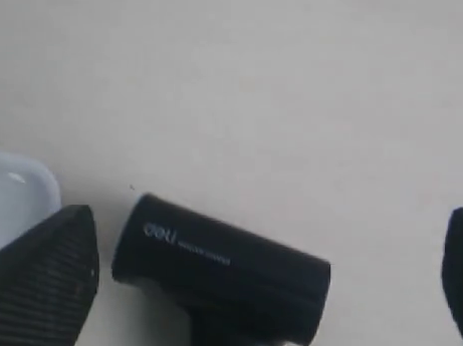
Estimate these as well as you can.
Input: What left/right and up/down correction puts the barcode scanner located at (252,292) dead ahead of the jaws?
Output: Just 0.008 m left and 0.076 m down.
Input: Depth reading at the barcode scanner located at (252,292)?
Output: 0.213 m.
